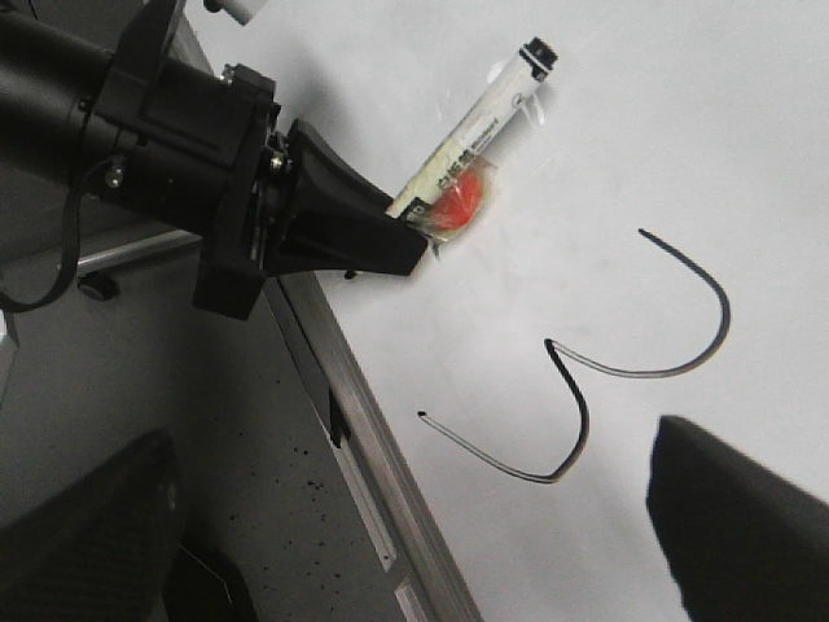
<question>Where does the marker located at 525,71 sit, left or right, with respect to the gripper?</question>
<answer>right</answer>
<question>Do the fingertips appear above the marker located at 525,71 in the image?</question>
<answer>no</answer>
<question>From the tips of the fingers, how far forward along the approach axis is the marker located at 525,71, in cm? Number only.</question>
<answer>19.1</answer>
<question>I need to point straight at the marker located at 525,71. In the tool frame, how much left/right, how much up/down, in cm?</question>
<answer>right: 4.8, up: 6.6</answer>
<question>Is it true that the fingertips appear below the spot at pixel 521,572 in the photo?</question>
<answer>no</answer>
